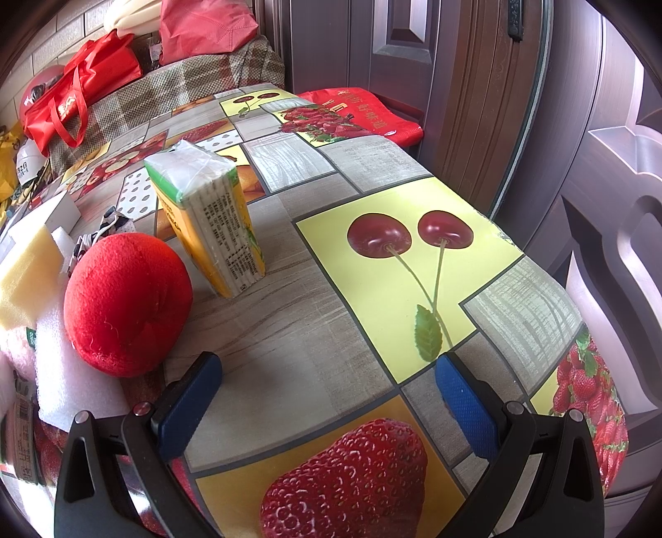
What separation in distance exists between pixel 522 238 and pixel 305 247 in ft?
1.354

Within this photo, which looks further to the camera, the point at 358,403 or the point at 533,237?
the point at 533,237

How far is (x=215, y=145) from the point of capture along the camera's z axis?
0.252m

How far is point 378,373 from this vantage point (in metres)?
0.107

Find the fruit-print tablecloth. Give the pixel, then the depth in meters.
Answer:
(413, 256), 0.145 meters

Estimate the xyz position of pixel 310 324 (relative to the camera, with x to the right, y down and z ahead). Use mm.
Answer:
(-8, 21, 122)

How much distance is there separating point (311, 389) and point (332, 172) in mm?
165

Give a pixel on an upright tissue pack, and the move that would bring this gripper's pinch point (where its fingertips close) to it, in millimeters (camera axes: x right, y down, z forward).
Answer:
[211, 223], offset (-46, -58, -40)

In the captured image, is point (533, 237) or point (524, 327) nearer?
point (524, 327)

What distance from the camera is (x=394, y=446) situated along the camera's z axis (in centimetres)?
8.6

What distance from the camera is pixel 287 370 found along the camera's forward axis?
10.9cm

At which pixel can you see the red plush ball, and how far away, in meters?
(126, 304), 0.071 meters

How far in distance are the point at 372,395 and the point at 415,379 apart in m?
0.021

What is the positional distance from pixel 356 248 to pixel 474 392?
4.09 inches

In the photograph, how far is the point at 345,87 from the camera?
1.887 feet

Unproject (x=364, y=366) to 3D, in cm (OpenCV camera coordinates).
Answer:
(1.6, 3.8, 10.9)

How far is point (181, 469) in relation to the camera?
3.02 inches

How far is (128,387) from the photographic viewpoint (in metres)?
0.096

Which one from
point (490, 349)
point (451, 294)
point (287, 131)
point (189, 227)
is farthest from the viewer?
point (287, 131)

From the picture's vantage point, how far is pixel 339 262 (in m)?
0.145
